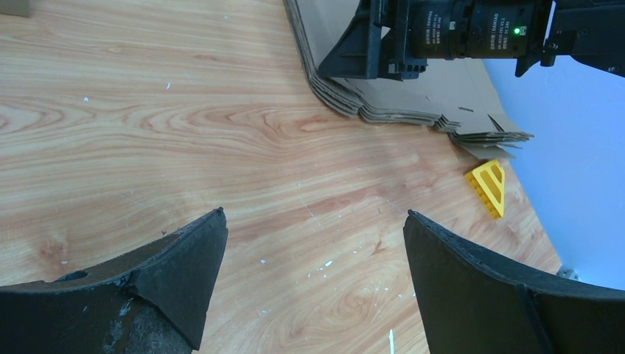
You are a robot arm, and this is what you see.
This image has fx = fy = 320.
How far away from the viewer does the surface at <216, 46> sit?
A) 216 millimetres
B) 94 millimetres
C) 143 millimetres
D) 328 millimetres
D) 328 millimetres

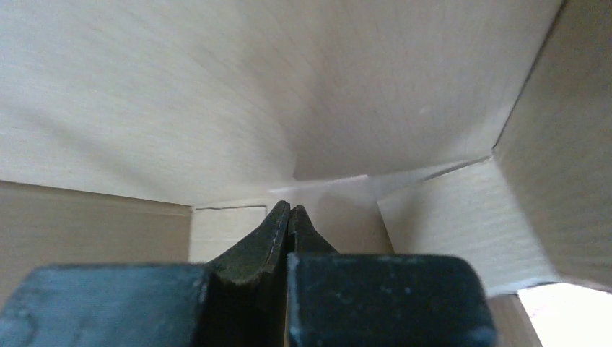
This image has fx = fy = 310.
How far away from the viewer does the surface at <363, 238> sit?
A) 82 millimetres
B) 165 millimetres
B) 165 millimetres

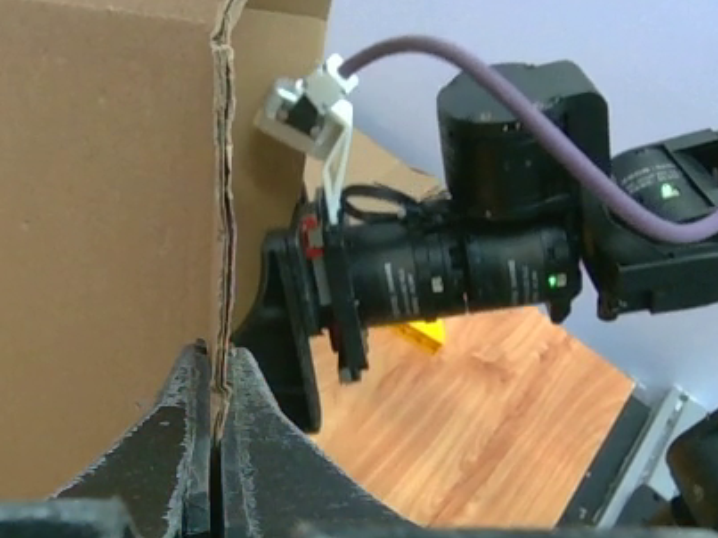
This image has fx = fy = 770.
How far away from the viewer does the surface at <553, 34> sit?
A) 839 millimetres
B) 1820 millimetres
A) 839 millimetres

